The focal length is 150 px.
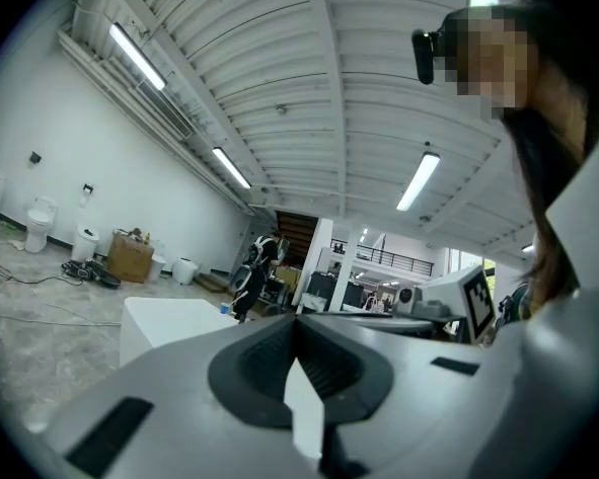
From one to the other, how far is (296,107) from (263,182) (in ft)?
6.03

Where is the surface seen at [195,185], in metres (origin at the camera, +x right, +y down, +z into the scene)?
(-2.465, -1.281, 3.087)

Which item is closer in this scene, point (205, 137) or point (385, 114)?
point (385, 114)

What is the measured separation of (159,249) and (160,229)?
0.43 m

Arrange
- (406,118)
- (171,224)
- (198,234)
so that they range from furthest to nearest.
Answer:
(198,234) > (171,224) > (406,118)

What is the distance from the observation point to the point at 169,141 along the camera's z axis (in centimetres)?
191.1

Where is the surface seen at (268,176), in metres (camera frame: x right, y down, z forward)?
(-0.682, -1.378, 3.166)

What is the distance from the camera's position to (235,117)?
178.9 centimetres

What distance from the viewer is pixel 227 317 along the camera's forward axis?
3.569 ft

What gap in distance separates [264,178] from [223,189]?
125.9 cm

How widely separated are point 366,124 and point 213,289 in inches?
163.22

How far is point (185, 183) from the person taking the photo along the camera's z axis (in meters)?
2.86

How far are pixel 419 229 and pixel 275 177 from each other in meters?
3.41

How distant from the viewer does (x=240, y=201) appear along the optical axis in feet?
13.61

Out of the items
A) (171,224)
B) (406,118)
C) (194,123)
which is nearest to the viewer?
(406,118)

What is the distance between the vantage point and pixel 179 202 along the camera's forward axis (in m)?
2.82

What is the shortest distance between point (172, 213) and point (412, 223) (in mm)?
5263

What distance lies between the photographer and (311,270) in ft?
12.89

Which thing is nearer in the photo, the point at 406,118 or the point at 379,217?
the point at 406,118

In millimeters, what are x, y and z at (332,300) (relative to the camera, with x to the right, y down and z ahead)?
(683, 1238, 2960)

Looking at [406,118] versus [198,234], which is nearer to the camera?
[406,118]

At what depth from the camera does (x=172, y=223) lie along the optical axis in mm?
2772

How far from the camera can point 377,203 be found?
2812 millimetres
